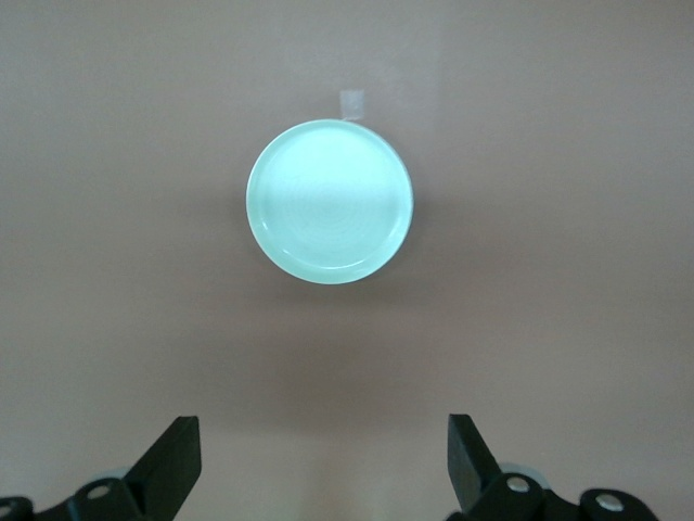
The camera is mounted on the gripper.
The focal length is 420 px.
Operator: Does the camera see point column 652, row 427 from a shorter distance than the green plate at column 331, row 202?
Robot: nope
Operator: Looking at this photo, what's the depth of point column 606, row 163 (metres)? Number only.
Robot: 0.466
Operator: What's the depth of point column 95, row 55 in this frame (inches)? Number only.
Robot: 17.2
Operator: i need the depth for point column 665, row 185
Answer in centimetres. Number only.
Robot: 47.2
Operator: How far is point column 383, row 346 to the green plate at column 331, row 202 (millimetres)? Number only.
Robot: 195
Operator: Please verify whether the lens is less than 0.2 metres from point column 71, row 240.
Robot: nope
